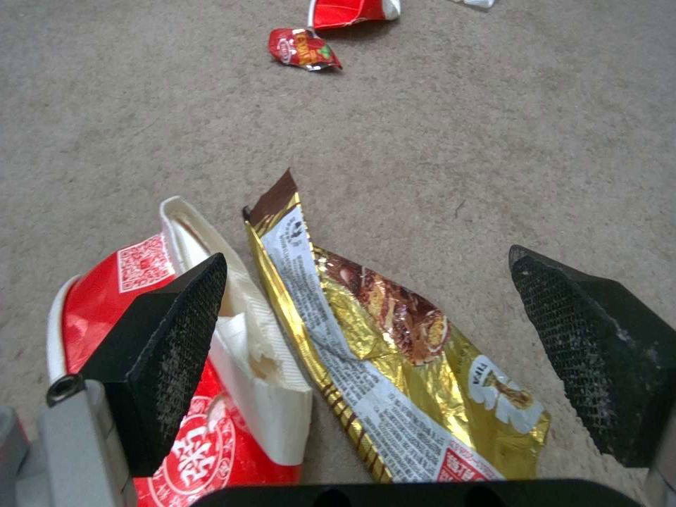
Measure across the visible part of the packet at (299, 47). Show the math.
Real size ≈ 6.7 cm
Opposite edges: (269, 40), (336, 56)
Apparent size = √((336 - 269)² + (56 - 40)²) = 69 px
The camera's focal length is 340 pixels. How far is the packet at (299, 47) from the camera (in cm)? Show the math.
Depth = focal length × real size / apparent size = 340 × 6.7 / 69 = 33.0 cm
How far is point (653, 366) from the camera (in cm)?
7.1
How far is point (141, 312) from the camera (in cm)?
8.7
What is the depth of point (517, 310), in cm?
22.6
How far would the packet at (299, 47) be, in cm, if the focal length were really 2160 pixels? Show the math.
Depth = focal length × real size / apparent size = 2160 × 6.7 / 69 = 209.7 cm
